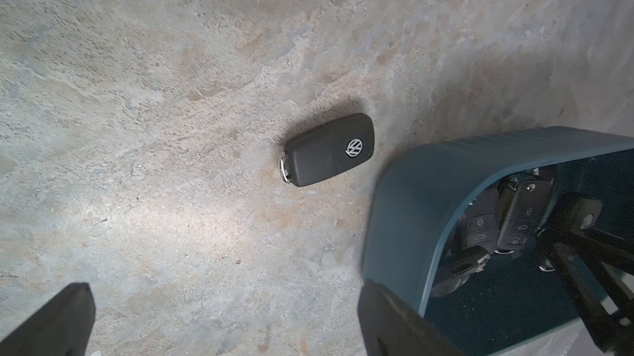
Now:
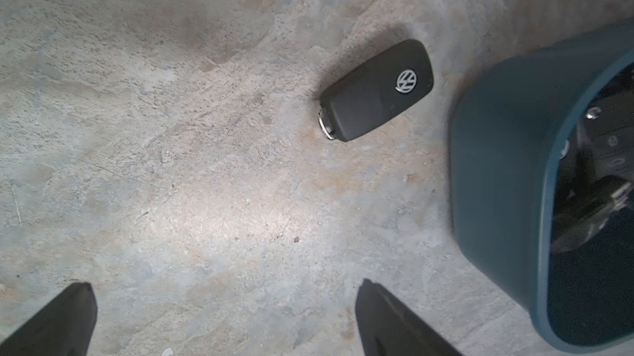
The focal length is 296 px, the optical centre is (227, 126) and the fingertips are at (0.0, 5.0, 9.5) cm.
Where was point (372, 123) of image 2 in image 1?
[322, 175]
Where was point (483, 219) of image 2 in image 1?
[387, 265]
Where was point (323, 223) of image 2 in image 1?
[263, 250]
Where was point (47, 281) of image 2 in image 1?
out of view
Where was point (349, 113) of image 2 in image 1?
[306, 163]
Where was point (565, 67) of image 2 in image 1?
[464, 163]
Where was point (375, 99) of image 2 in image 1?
[328, 157]
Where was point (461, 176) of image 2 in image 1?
[377, 228]
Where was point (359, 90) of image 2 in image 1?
[318, 147]
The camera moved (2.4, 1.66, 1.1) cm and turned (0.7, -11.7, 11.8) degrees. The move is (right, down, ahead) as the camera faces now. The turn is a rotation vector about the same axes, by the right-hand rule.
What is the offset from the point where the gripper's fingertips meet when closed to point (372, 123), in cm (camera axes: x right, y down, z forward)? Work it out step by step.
In image 1: (322, 175)
Lens distortion: small
With the camera's turn undone = (322, 175) rotated by (-0.7, 11.7, -11.8) degrees = (404, 155)
Disparity in x = 404 - 372 = 32 px
Pixels from centre = 404 - 227 = 177 px
Depth = (focal length * move right - pixels from centre * move ahead) / disparity = (296 * 2.4 - 177 * 1.1) / 32 = (710.4 - 194.7) / 32 = 515.7 / 32 = 16.1 cm
Right of the camera = (x - centre x) * depth / focal length = (372 - 227) * 16.1 / 296 = 7.9 cm
Down from the camera = (y - centre y) * depth / focal length = (123 - 126) * 16.1 / 296 = -0.2 cm
From the fingertips = (right, down, depth) - fingertips = (7.9, -0.2, 16.1) - (0.0, 5.0, 9.5) = (7.9, -5.2, 6.6) cm
Between the fingers? no
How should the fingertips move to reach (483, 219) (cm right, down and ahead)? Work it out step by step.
In image 1: (387, 265)
Lens distortion: small, but non-square pixels can throw off triangulation
Depth by eye: about 17.3 cm
Right of the camera: about 15.1 cm
Down from the camera: about 5.1 cm
From the fingertips = (right, down, depth) - fingertips = (15.1, 5.1, 17.3) - (0.0, 5.0, 9.5) = (15.1, 0.1, 7.8) cm
Between the fingers? no
